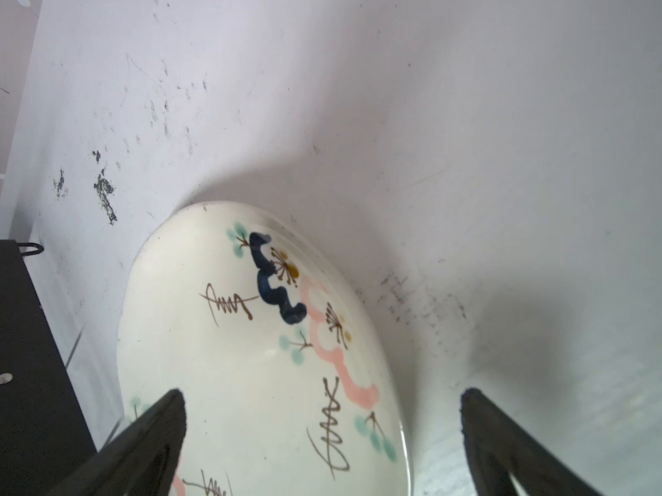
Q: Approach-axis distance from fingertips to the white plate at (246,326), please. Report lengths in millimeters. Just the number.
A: 55
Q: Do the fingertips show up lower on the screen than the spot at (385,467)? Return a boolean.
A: false
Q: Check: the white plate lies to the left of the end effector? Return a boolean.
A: true
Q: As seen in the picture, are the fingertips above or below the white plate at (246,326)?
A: below
